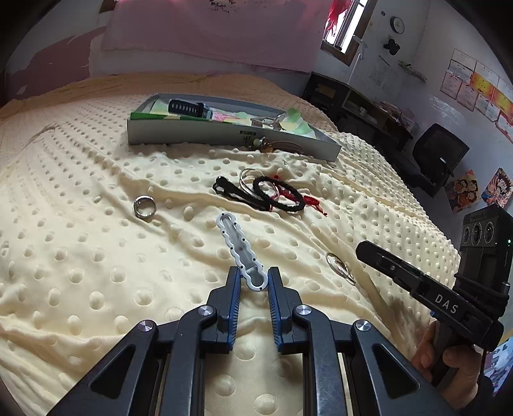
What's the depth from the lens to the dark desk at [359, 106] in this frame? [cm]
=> 101.1 cm, roughly.
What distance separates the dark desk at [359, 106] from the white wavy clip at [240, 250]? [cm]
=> It comes to 139.3 cm.
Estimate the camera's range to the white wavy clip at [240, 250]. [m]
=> Approximately 0.126 m.
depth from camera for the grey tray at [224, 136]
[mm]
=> 243 mm, roughly.
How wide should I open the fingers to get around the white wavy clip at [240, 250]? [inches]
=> Roughly 0.5 in.
